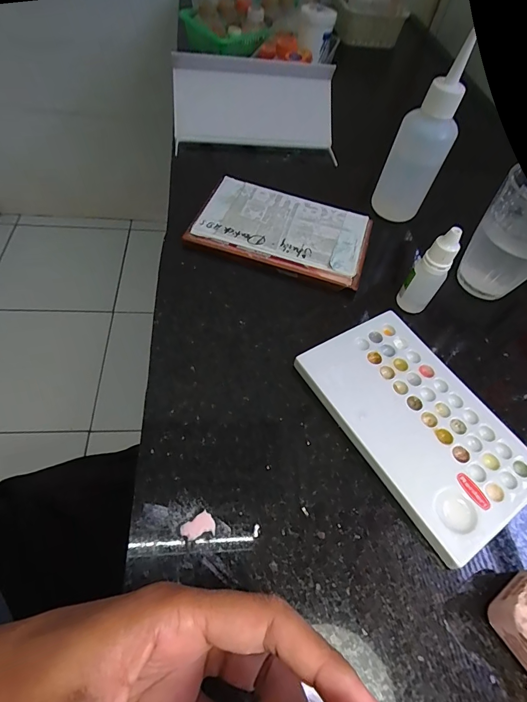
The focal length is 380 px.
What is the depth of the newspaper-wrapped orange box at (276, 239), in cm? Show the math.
Opposite edges: (202, 209), (363, 257)
True span ≈ 15.1 cm
Apparent span = sqrt((363 - 202)^2 + (257 - 209)^2) = 168 px
Distance from the camera = focal length * true span / apparent span = 380 * 15.1 / 168 = 34.2 cm
